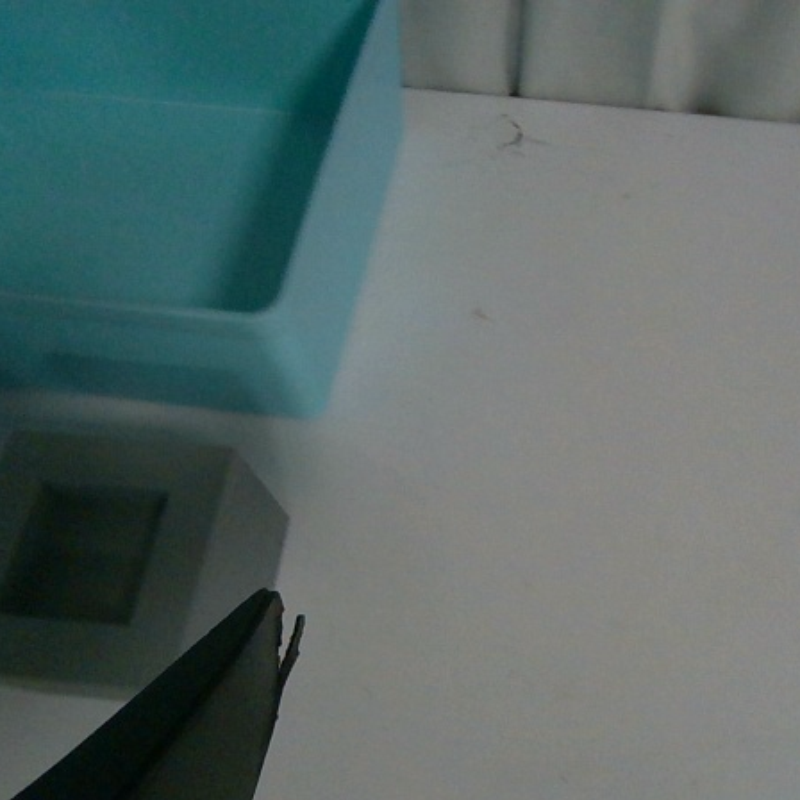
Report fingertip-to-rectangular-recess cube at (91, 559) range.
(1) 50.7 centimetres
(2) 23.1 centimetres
2
